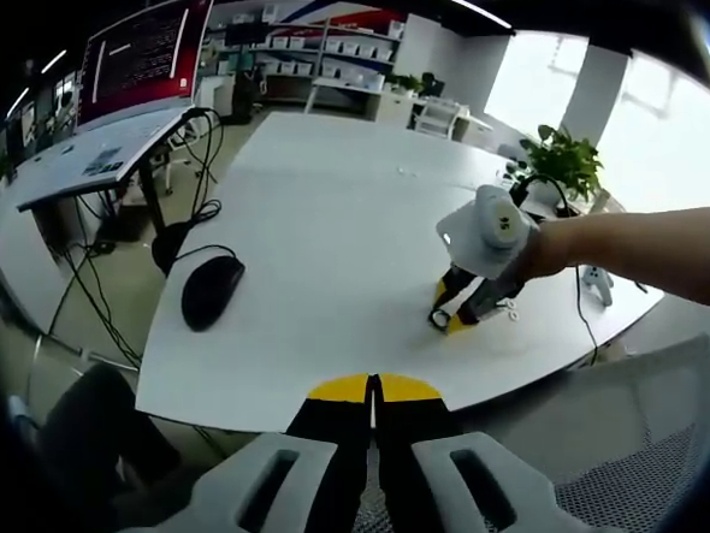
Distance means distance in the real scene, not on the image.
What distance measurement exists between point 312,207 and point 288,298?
21.6cm

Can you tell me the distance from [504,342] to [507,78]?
510.3cm

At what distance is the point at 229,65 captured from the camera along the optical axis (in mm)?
2741

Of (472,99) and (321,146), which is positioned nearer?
(321,146)

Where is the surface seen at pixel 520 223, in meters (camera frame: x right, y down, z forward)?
(0.123, -0.032, 0.160)

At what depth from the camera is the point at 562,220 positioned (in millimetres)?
186

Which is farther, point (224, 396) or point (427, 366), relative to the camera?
point (427, 366)

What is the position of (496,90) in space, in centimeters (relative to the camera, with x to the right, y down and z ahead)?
(260.2, -328.5, 336.5)

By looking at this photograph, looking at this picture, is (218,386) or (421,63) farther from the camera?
(421,63)

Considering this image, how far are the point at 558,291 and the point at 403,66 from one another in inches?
232.23

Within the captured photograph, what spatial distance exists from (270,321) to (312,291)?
72mm

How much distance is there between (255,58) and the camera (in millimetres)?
3838

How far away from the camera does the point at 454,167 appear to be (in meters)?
0.820

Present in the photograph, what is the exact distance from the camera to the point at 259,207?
0.446 m

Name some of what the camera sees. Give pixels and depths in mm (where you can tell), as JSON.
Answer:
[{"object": "table", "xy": [330, 209], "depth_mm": 476}, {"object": "potted plant", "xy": [558, 157], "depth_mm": 737}, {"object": "black mouse", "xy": [209, 289], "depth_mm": 271}, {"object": "monitor", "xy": [147, 55]}]

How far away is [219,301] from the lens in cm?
27.4

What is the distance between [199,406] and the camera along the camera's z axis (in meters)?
0.200

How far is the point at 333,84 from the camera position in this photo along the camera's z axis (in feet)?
8.247
